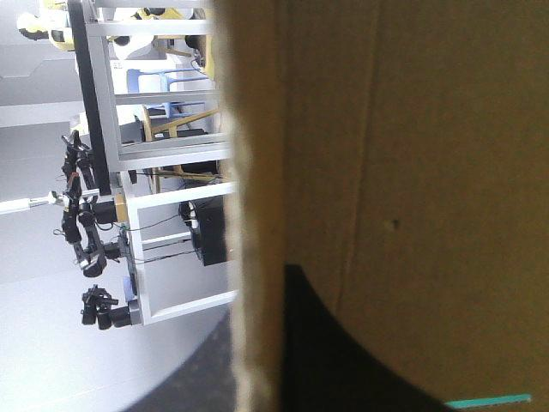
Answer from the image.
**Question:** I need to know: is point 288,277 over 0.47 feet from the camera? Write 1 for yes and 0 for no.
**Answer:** 0

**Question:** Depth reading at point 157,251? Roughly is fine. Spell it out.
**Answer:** nine feet

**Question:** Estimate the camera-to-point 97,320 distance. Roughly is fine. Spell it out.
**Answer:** seven feet

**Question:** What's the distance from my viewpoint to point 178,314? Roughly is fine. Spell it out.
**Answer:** seven feet

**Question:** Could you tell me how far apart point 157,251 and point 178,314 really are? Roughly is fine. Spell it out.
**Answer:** two feet

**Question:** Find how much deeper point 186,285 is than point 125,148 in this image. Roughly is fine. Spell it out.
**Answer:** three feet

